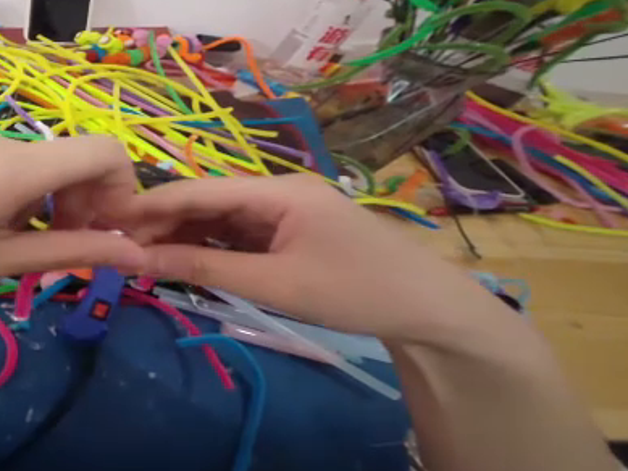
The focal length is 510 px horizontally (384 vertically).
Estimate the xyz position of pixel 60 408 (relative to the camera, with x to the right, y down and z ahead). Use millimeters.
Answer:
(-127, 134, 294)

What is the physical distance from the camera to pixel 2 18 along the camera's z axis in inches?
20.50

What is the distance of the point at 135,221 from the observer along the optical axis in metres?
0.20

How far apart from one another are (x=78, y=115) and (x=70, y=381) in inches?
11.51

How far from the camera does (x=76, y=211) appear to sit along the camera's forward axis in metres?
0.18

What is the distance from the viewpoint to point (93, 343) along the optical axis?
1.009 feet

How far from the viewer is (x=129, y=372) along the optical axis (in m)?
0.32

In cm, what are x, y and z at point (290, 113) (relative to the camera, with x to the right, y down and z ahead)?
(-0.9, -15.7, 57.0)

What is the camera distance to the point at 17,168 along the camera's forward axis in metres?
0.13

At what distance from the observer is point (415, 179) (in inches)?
25.89

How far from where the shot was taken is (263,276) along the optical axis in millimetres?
205

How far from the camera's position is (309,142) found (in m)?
0.55

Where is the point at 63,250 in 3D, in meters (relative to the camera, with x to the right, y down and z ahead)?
(-0.069, 0.011, 0.156)
